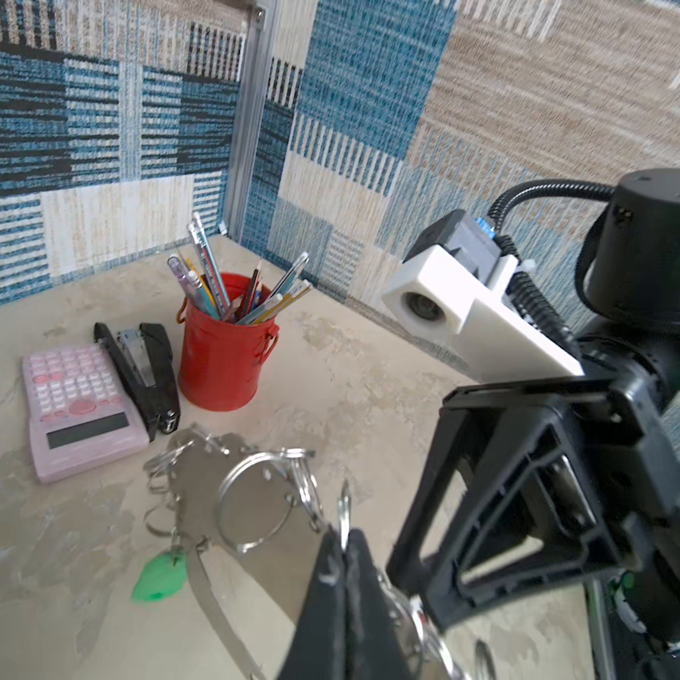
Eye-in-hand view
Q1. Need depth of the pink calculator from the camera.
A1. 34.4 centimeters

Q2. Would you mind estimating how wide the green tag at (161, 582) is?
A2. 3.3 centimeters

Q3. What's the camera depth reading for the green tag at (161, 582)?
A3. 28.9 centimeters

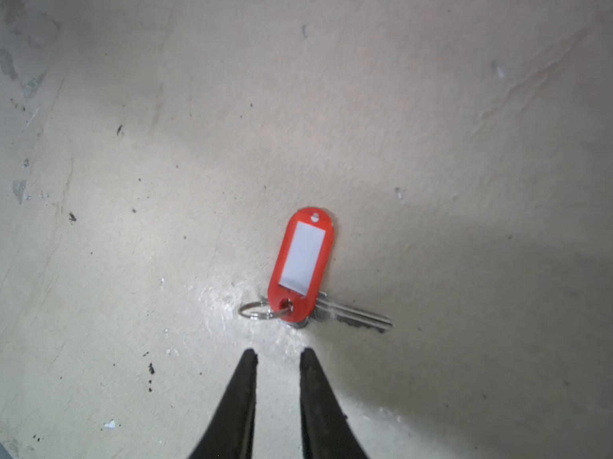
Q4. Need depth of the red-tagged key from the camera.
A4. 11.9 centimeters

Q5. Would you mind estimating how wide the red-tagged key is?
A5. 2.2 centimeters

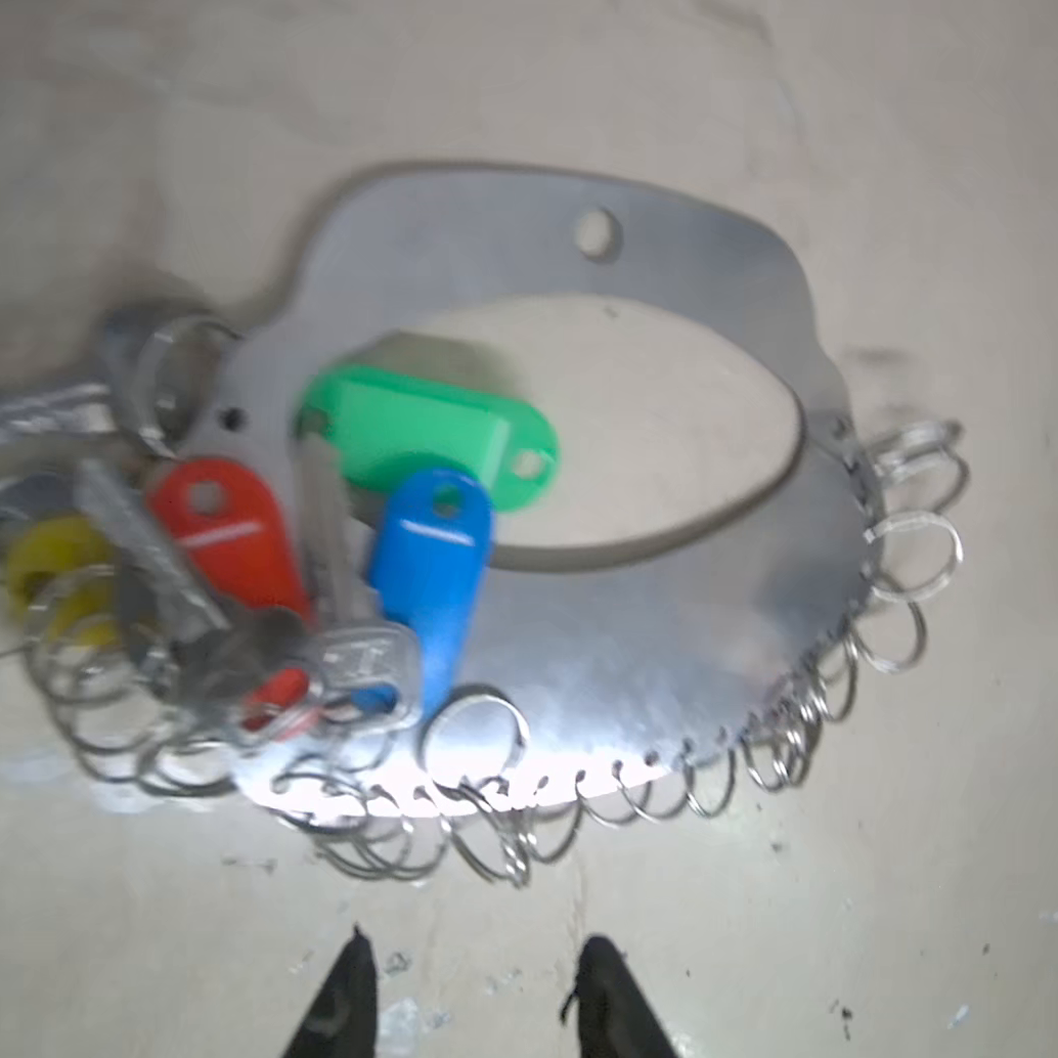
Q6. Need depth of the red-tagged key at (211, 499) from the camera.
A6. 11.8 centimeters

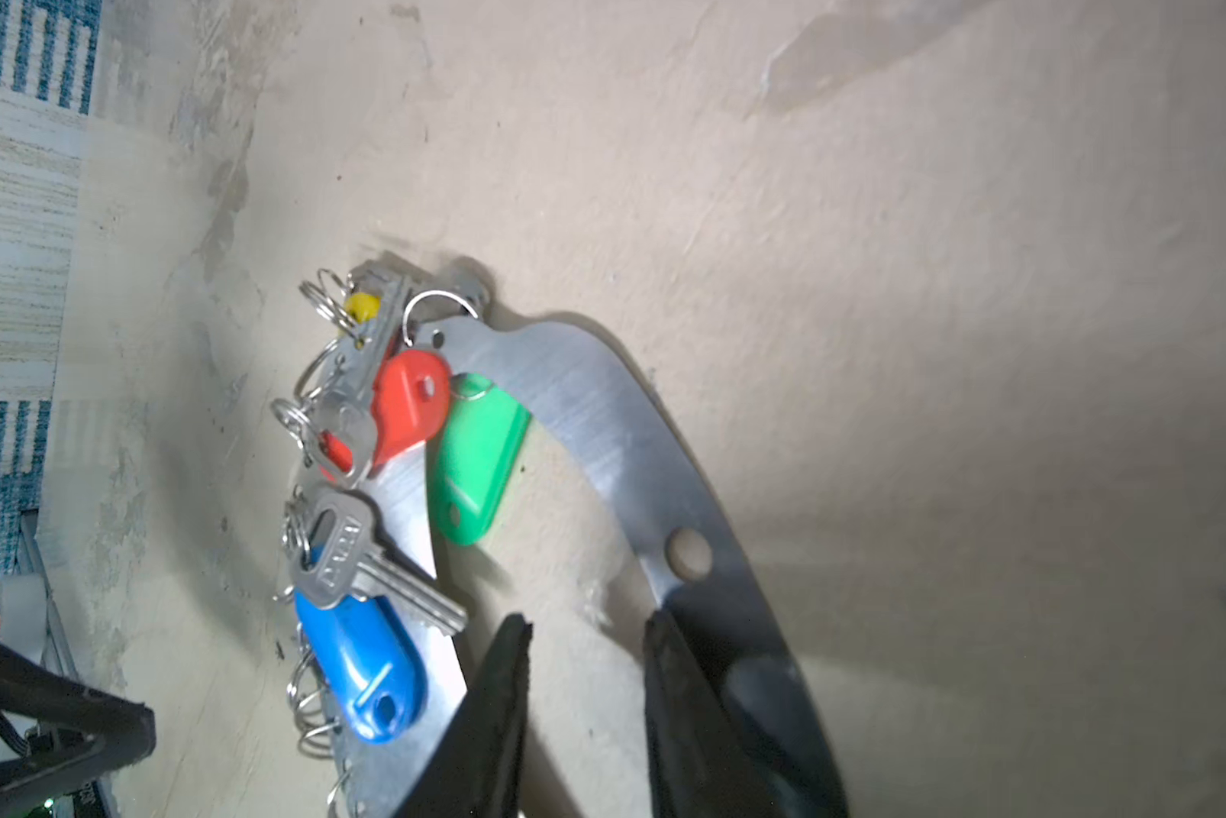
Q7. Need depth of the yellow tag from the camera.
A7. 14.6 centimeters

